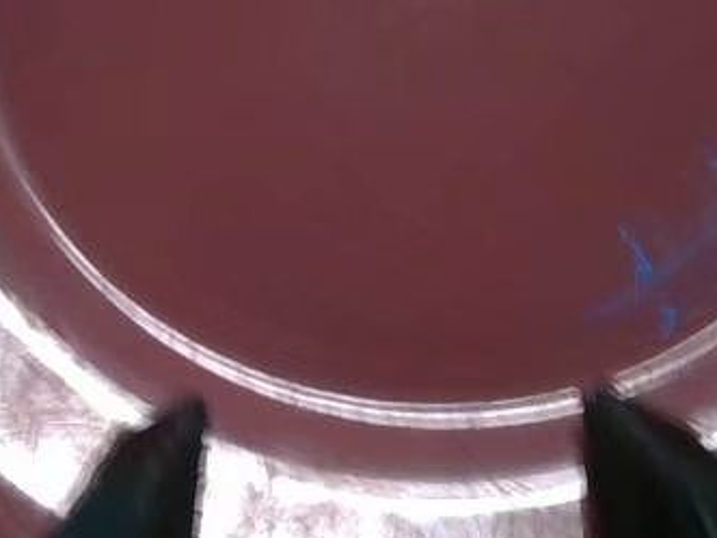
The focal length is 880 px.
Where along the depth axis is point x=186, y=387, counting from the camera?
About 5.1 inches.

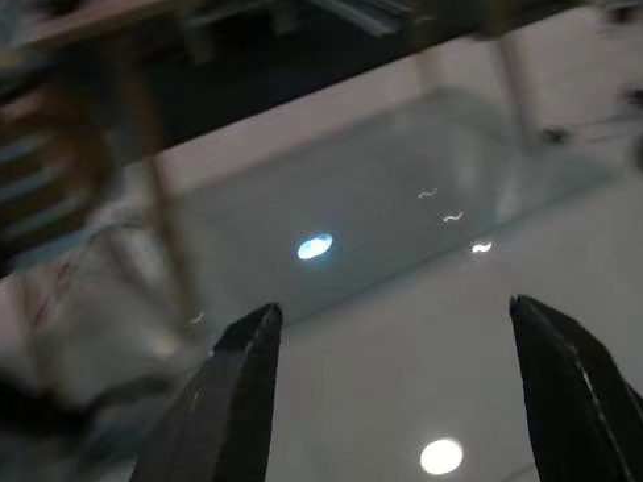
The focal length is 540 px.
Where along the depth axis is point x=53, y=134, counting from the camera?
About 39.2 inches.

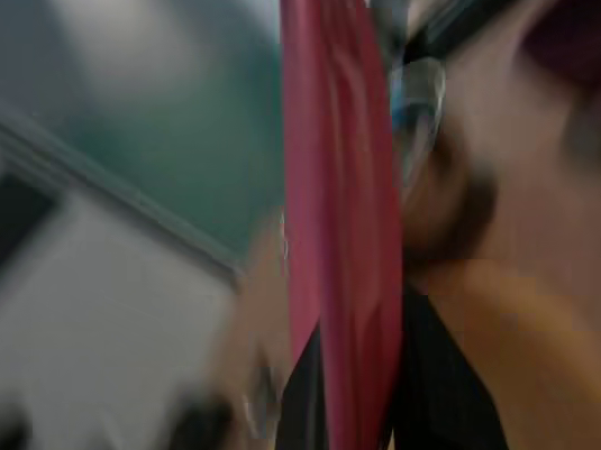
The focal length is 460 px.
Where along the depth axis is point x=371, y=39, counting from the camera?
About 3.6 inches.

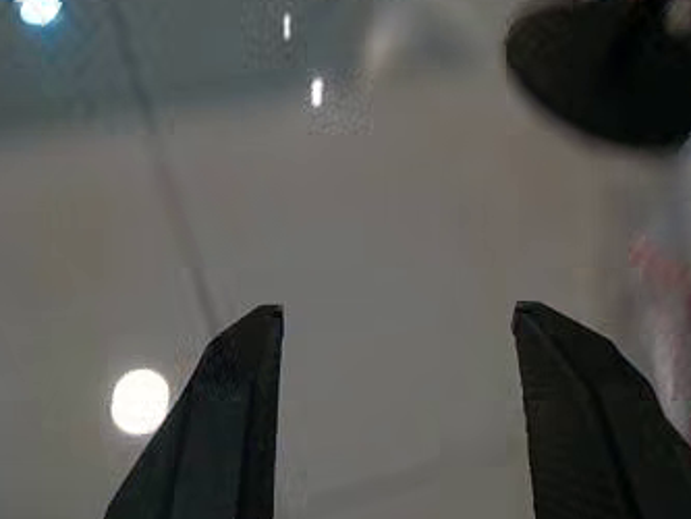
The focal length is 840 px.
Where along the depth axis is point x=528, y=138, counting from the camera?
About 43.2 inches.

